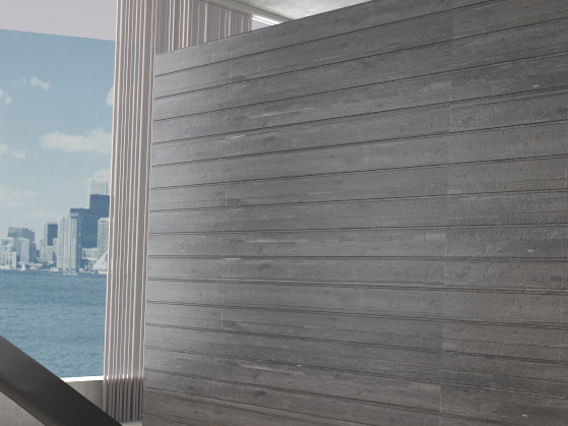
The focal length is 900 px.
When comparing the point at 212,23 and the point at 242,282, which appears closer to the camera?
the point at 242,282

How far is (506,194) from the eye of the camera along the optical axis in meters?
3.48

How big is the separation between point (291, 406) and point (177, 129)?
5.50 feet

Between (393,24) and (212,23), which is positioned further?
(212,23)

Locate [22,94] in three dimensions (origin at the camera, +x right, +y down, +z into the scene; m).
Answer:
(-9.55, -4.33, 33.29)

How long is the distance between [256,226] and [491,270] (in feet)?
4.41

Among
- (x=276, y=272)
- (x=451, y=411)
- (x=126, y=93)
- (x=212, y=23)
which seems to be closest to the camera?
(x=451, y=411)

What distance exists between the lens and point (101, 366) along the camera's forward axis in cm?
3336

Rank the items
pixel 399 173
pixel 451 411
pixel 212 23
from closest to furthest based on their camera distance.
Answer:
pixel 451 411, pixel 399 173, pixel 212 23

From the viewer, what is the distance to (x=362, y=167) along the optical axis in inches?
157

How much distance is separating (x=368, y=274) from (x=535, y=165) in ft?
2.93

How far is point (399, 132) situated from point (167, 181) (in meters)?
1.59

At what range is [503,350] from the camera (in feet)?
11.2

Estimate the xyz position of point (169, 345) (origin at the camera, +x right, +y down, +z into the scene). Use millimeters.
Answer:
(-624, 717, 4853)

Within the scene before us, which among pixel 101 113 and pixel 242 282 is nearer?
pixel 242 282

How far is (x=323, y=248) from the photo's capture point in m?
4.12

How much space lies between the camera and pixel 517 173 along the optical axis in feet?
11.3

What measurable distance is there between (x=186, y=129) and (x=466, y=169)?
181 cm

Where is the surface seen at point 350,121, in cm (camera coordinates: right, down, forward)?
(30, -41, 407)

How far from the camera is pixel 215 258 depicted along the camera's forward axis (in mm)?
4637

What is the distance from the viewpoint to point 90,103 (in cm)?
3394

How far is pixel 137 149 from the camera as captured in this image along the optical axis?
18.3 ft

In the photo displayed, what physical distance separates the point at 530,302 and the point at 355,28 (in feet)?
4.90
